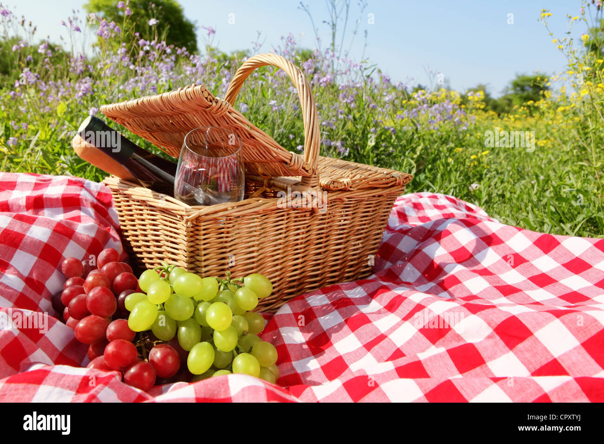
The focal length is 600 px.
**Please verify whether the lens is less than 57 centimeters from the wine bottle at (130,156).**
no

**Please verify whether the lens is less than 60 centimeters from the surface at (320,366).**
no

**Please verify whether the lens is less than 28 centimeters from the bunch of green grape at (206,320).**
no

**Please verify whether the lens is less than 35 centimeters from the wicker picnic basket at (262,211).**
no

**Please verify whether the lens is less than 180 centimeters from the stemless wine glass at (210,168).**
yes

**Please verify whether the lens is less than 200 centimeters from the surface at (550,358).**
yes

